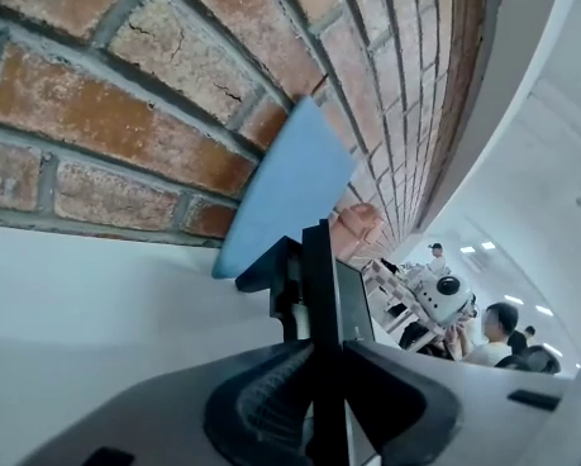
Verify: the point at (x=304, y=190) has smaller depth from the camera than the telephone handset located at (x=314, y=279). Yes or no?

No.

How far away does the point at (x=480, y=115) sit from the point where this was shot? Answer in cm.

36.6

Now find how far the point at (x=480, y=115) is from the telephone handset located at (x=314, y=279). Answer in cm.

73.5

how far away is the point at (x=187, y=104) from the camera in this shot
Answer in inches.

4.9

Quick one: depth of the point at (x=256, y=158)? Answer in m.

0.200

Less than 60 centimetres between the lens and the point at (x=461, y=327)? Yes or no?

No.

